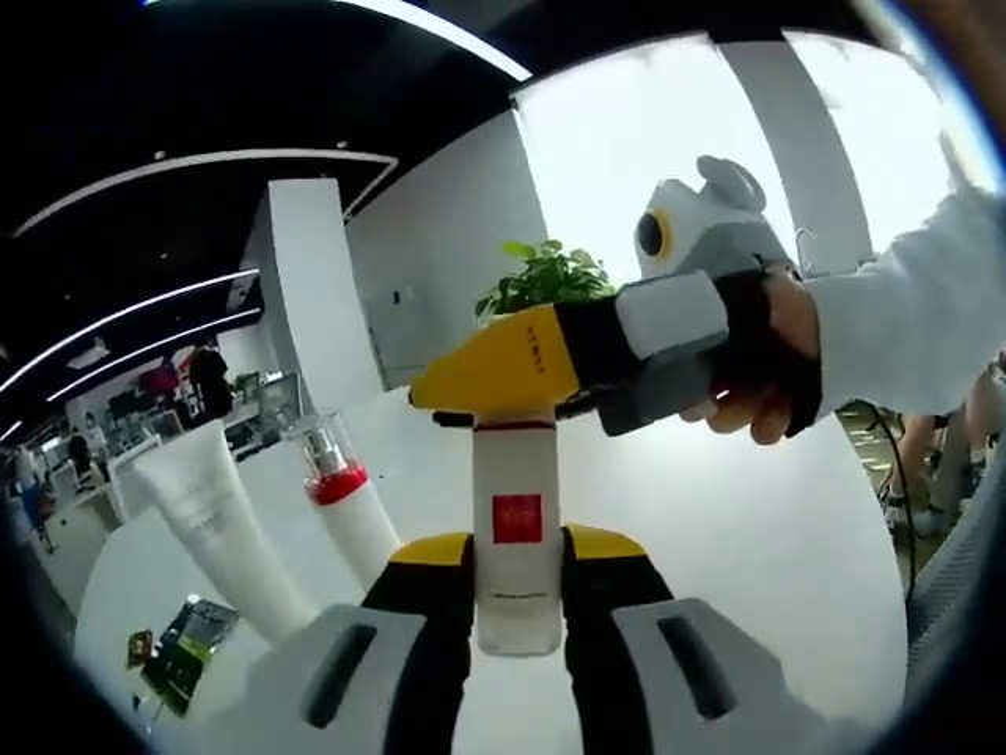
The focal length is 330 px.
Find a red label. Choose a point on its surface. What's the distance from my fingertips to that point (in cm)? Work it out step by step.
Where the fingertips would meet: at (502, 506), depth ≈ 12.4 cm
Red label: at (517, 526), depth ≈ 9.2 cm
Forward = object depth - fingertip depth = 9.2 - 12.4 = -3.2 cm
Right of the fingertips ≈ 0.5 cm
Down from the fingertips ≈ -0.6 cm
Straight-line distance = sqrt(forward^2 + right^2 + down^2) = sqrt((-3.2)^2 + 0.5^2 + (-0.6)^2) = 3.3 cm
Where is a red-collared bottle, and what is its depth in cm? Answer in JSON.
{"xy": [338, 502], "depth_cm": 16.6}
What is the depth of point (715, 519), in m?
0.214
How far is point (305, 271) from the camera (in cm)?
226.4
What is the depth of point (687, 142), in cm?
157.3
